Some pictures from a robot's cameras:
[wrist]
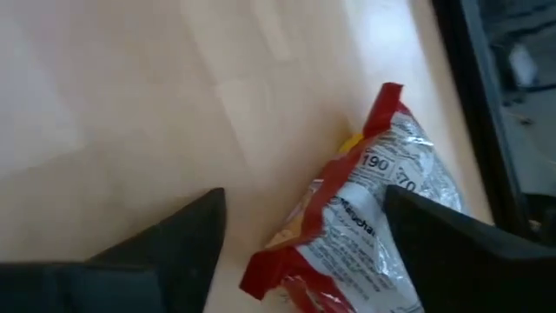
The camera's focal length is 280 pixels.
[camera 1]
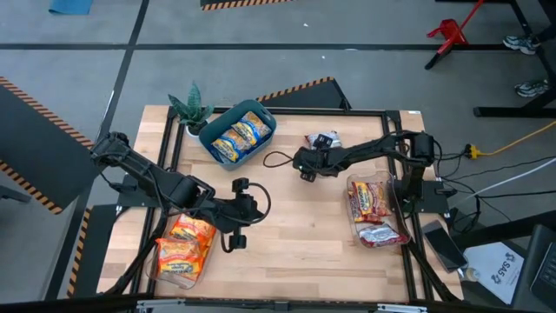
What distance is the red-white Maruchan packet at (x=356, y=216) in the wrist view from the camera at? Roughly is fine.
I'd say 10 cm.
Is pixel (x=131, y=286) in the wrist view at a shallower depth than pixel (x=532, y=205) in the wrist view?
yes
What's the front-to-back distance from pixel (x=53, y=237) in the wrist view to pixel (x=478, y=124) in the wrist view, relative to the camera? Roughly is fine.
Estimated 14 cm.
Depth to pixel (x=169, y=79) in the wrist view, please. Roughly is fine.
Pixel (x=169, y=79) in the wrist view sits about 9 cm away.
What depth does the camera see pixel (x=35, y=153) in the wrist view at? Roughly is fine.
It's about 7 cm away.
